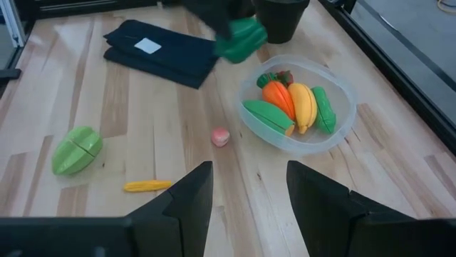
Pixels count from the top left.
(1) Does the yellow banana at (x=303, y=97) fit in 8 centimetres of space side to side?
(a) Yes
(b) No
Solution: a
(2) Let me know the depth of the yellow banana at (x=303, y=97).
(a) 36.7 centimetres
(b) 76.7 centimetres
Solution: a
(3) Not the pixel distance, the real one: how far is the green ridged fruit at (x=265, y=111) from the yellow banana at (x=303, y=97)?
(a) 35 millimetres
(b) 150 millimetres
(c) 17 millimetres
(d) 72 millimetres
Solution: d
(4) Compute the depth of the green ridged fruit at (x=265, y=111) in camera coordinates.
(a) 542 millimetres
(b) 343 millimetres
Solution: b
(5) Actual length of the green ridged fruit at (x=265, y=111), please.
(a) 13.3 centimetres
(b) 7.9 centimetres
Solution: b
